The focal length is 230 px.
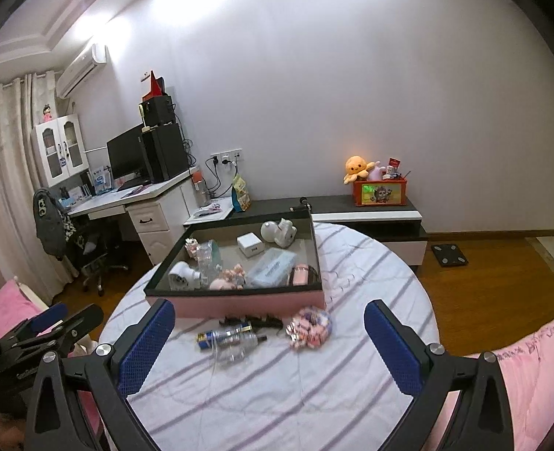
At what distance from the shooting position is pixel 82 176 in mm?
1828

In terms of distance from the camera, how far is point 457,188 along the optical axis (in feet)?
4.182

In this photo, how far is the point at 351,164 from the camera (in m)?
1.258

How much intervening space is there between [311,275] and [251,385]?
0.170m

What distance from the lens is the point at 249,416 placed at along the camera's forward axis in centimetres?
17.4

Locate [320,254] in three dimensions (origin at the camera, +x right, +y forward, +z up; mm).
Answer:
(81, 422, -55)

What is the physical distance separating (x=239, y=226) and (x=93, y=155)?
2.386 meters

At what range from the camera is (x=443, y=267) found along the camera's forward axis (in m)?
1.217

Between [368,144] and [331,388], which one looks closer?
[331,388]

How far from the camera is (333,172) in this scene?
145.7 cm

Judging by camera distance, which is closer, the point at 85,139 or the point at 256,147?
the point at 256,147

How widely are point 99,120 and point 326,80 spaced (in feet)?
6.826

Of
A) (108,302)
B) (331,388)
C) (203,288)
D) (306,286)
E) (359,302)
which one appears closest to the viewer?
(331,388)

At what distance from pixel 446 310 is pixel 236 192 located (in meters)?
1.467

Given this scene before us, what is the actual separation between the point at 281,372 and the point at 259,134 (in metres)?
1.441

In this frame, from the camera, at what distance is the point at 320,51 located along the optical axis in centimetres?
109.6

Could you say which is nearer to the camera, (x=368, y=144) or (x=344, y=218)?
(x=344, y=218)

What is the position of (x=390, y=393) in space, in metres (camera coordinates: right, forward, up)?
(0.124, 0.168, -0.174)

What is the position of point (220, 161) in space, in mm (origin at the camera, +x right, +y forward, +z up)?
(-403, 1556, 461)

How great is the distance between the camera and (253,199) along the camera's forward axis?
1655 mm

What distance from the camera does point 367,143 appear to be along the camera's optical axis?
1319 millimetres

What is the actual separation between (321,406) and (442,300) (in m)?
1.231

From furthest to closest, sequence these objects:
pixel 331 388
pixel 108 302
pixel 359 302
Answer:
pixel 108 302
pixel 359 302
pixel 331 388
